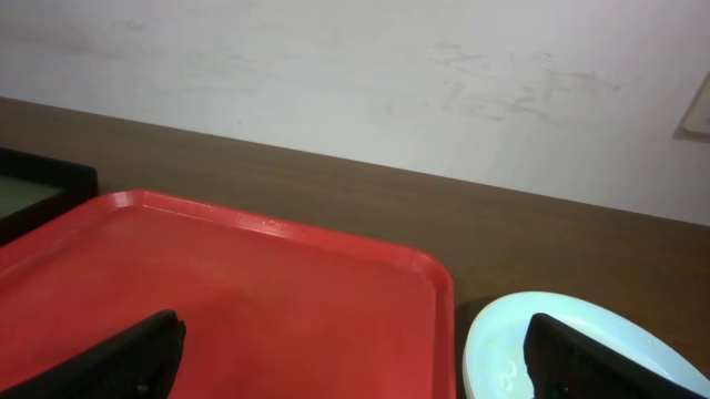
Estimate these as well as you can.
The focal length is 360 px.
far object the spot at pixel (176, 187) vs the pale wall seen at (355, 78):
The pale wall seen at (355, 78)
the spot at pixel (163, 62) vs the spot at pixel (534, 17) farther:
The spot at pixel (163, 62)
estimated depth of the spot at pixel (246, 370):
26.2 cm
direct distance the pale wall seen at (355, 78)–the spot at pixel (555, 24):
29.4 cm
